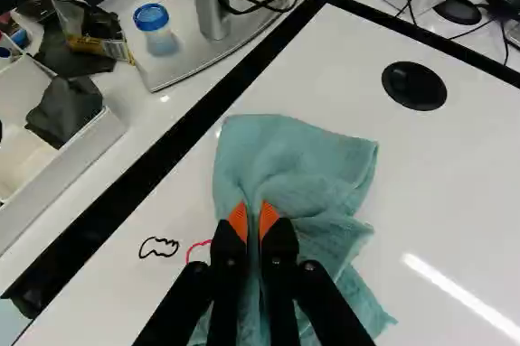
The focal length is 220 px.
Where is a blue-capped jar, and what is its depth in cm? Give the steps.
Location: (151, 17)
Edges: (146, 4), (166, 54)
Apparent size = √((166 - 146)² + (54 - 4)²) = 54 px
Real size ≈ 8.8 cm
Depth = focal length · real size / apparent size = 220 · 8.8 / 54 = 35.9 cm
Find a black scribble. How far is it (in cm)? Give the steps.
Location: (169, 246)
Edges: (141, 248), (178, 245)
Apparent size = √((178 - 141)² + (248 - 245)²) = 37 px
Real size ≈ 3.7 cm
Depth = focal length · real size / apparent size = 220 · 3.7 / 37 = 22.0 cm
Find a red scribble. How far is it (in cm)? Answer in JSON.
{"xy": [203, 243], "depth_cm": 21.5}
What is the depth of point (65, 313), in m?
0.189
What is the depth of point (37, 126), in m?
0.269
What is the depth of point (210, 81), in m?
0.365
